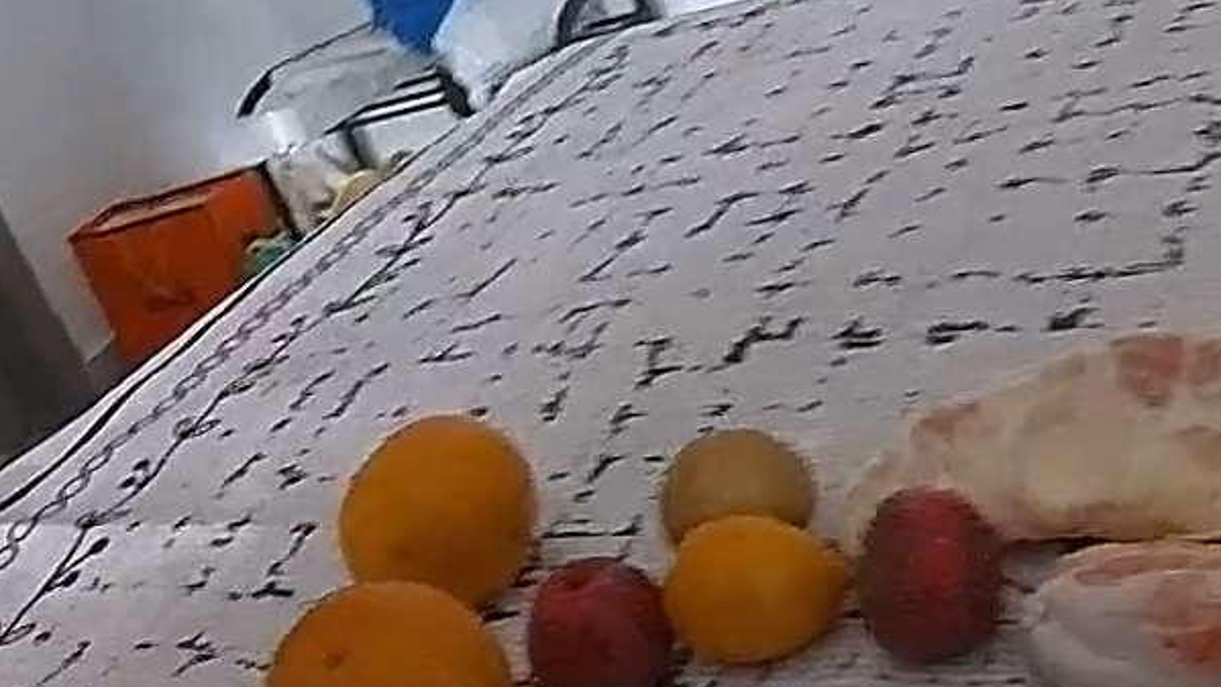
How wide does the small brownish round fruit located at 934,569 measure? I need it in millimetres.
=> roughly 21 millimetres
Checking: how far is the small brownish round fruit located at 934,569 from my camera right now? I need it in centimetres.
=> roughly 22.0 centimetres
